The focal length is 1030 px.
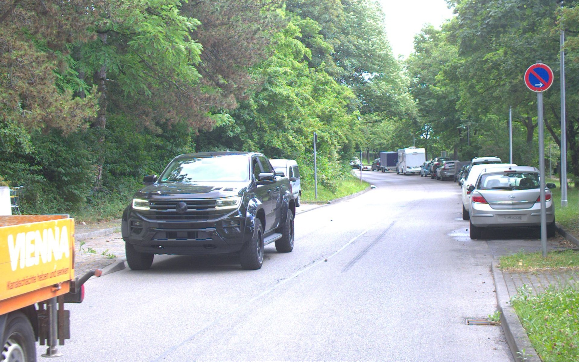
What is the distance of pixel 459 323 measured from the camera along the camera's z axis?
10.2 m

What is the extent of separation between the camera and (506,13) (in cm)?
2243

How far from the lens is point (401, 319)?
10.5 m

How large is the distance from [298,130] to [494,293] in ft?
106

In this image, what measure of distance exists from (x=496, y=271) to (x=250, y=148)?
30.4m

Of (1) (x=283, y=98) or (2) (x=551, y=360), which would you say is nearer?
(2) (x=551, y=360)

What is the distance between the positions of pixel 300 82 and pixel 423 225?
24.3 metres

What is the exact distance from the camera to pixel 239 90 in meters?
31.6

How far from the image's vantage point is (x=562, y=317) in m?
9.39

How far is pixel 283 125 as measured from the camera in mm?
47041

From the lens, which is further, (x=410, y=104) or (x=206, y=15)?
(x=410, y=104)

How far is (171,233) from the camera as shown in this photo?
49.9ft

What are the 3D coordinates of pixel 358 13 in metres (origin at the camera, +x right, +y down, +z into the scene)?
(5.34, -12.24, 77.92)

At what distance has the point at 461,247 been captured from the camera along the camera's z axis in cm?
1902

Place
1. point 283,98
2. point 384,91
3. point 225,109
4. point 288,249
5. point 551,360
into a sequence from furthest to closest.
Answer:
point 384,91 > point 283,98 > point 225,109 > point 288,249 > point 551,360

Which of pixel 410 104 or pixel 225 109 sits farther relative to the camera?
pixel 410 104

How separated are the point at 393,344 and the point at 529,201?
39.7ft

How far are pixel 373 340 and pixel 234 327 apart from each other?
1.58 m

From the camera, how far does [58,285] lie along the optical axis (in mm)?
6416

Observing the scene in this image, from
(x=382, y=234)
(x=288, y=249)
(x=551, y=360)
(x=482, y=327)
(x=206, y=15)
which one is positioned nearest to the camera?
(x=551, y=360)

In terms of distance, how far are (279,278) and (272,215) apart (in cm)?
199

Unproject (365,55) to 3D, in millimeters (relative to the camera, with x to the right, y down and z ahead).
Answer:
(5823, -9006, 77173)

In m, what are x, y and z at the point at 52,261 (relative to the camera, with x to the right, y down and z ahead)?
(-1.45, 0.51, 6.36)
